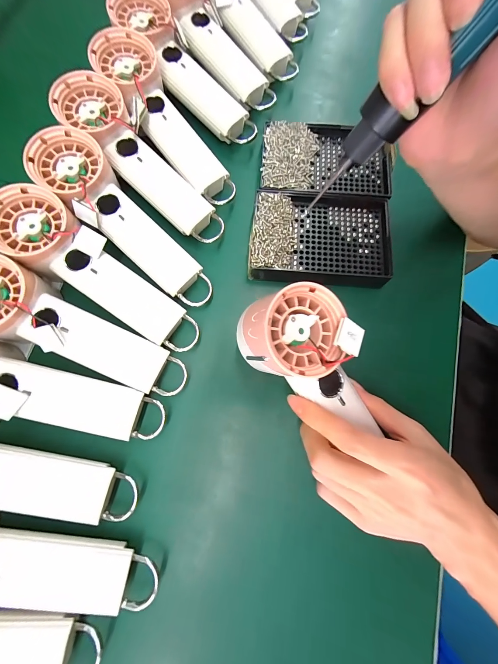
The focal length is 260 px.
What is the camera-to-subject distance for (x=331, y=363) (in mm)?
175

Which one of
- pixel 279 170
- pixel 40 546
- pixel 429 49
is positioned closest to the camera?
pixel 429 49

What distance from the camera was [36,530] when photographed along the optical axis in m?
0.202

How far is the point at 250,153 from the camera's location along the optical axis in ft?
1.009

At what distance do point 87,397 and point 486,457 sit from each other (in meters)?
0.391

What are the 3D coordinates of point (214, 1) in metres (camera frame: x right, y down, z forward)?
(-0.039, -0.377, 0.300)

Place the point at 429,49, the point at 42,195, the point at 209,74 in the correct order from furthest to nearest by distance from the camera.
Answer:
1. the point at 209,74
2. the point at 42,195
3. the point at 429,49

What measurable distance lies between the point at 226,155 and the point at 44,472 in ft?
1.149

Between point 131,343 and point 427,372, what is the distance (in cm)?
29.5

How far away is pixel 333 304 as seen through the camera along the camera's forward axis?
17.8cm

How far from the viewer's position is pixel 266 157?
0.896ft

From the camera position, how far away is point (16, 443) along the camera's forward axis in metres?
0.214

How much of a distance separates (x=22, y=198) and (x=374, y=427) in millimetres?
339

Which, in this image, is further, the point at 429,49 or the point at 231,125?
the point at 231,125

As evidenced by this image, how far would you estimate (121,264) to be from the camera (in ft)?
0.791

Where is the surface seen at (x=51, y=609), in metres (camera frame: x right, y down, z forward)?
(-0.136, 0.191, 0.181)

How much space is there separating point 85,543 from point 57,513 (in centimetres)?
3.1

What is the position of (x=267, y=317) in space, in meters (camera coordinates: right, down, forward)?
(0.012, -0.009, 0.163)

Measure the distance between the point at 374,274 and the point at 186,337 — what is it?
0.628ft

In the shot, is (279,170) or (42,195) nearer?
(42,195)

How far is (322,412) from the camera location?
0.588 ft

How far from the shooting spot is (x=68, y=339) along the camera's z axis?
0.216m

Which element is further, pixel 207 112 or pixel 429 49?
pixel 207 112
